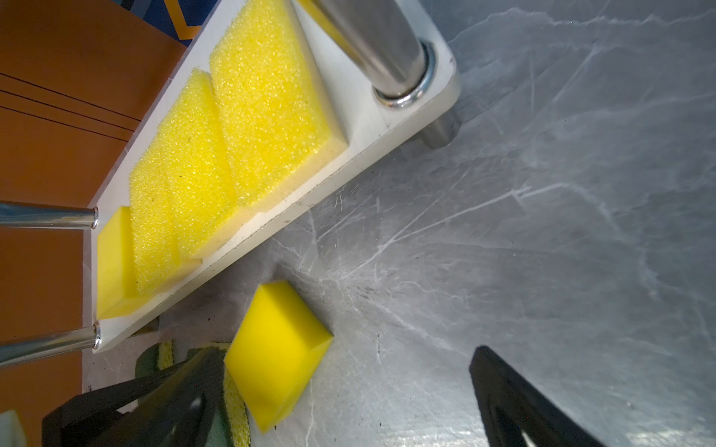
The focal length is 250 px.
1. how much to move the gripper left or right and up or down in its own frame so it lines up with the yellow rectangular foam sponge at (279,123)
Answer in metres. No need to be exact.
0.03 m to the left, 0.07 m up
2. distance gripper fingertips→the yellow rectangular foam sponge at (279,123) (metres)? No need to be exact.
around 0.11 m
